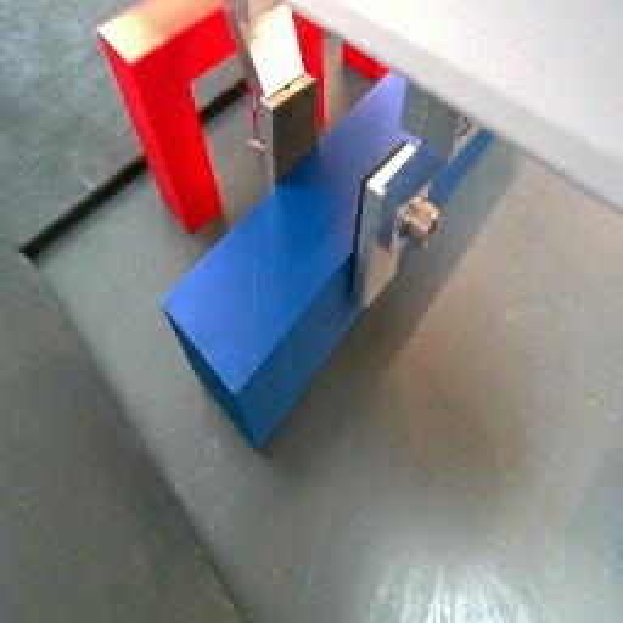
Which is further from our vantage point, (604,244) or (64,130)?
(64,130)

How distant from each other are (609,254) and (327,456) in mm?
141

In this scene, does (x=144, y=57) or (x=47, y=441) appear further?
(x=144, y=57)

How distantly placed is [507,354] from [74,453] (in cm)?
15.5

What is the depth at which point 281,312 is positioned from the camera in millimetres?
136

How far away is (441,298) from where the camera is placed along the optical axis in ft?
0.53

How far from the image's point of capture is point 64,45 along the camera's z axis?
7.57 inches

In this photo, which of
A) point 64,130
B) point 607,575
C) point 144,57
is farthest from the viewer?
point 64,130

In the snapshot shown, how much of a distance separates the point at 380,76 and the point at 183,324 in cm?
17.6

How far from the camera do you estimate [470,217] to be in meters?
0.18

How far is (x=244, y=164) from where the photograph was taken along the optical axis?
211mm

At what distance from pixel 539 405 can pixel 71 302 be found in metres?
0.20

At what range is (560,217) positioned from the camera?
17.6 centimetres

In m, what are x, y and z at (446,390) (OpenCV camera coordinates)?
(0.054, 0.022, 0.143)

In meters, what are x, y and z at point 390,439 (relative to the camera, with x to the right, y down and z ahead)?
(0.031, 0.034, 0.137)

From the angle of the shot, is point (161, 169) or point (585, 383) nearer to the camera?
point (585, 383)

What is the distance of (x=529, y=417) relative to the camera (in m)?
0.14

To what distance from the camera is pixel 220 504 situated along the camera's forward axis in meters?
0.13

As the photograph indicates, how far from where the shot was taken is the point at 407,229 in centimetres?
12.6

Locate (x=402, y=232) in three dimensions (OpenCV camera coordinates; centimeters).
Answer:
(3.3, -2.1, 12.8)

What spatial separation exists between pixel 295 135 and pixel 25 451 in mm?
128

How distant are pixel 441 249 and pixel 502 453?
2.84 inches

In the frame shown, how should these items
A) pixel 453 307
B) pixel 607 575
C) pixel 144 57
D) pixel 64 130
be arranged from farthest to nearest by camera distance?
pixel 64 130, pixel 453 307, pixel 144 57, pixel 607 575
